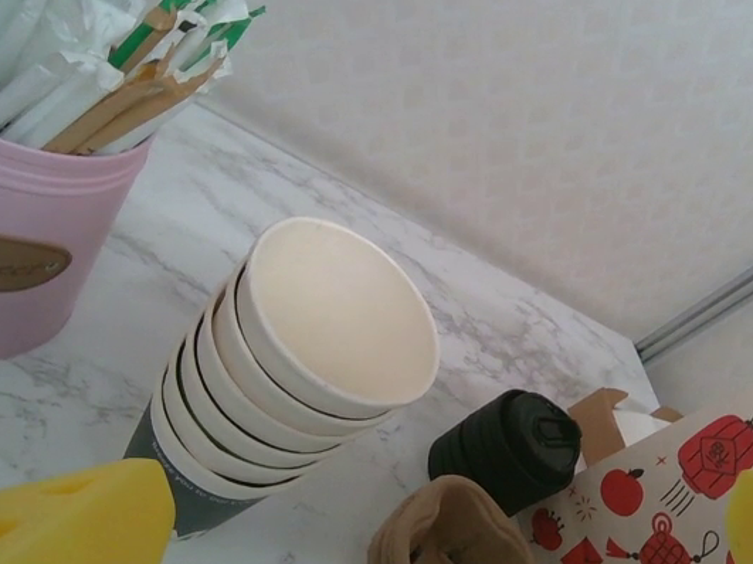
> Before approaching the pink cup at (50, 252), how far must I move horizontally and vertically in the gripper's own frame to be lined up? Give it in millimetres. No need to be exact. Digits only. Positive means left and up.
[+187, -25]
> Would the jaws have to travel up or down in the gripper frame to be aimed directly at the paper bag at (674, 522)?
down
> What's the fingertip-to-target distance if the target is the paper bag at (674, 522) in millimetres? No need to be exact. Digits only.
367
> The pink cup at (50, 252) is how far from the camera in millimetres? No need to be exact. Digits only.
255
